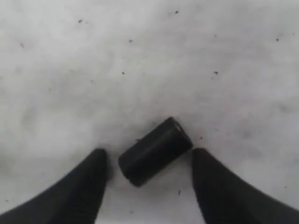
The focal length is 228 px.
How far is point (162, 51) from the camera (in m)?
0.110
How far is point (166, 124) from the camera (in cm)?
10.8
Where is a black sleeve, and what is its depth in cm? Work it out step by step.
Location: (156, 149)
Edge pixels: (142, 137), (164, 167)
Size in the image = sqrt((164 - 142)^2 + (167 - 137)^2) = 37 px
Physical size ≈ 1.7 cm
Distance = focal length * physical size / size in the image = 228 * 1.7 / 37 = 10.5 cm
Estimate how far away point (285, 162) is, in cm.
12.3
